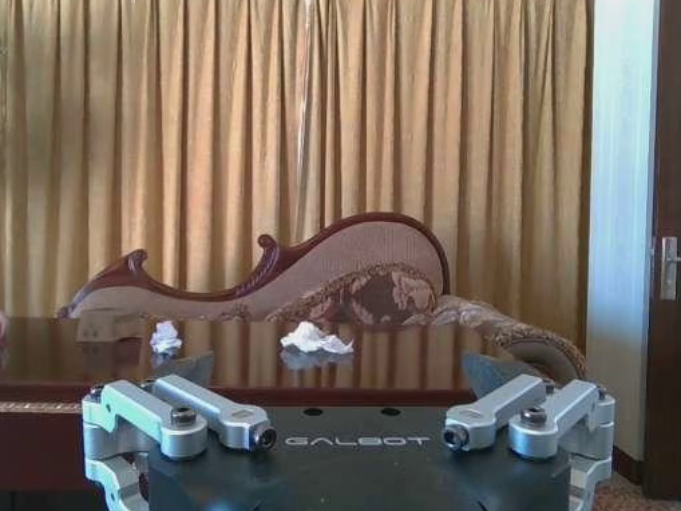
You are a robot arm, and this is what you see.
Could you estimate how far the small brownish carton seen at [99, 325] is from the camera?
0.895 m.
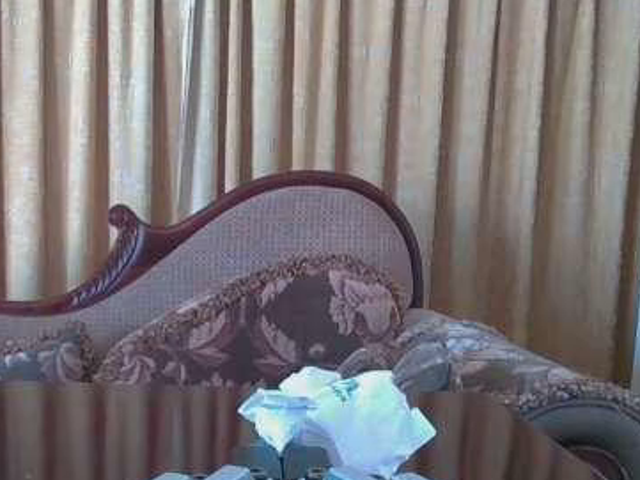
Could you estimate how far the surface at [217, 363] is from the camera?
1.531 m.
